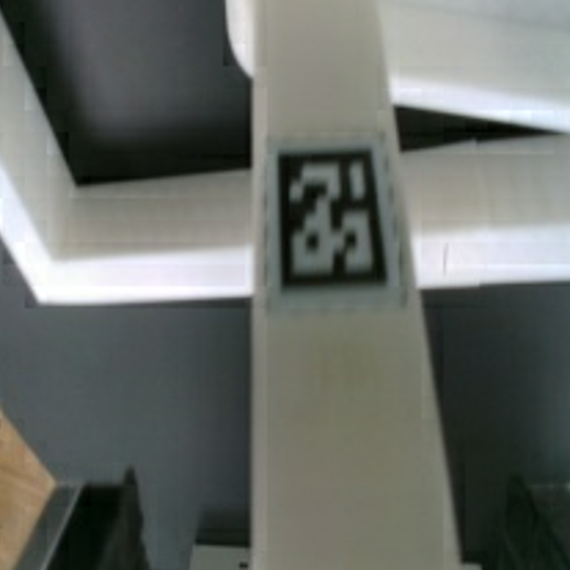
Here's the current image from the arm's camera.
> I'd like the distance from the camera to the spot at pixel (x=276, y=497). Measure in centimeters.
6.9
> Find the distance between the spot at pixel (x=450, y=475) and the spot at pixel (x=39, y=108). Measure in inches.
12.3
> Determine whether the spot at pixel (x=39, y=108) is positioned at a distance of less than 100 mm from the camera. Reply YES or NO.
NO
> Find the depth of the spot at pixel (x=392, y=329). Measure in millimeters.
78
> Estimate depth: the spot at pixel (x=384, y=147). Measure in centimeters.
9.2
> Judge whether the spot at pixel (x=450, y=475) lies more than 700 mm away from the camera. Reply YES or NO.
NO
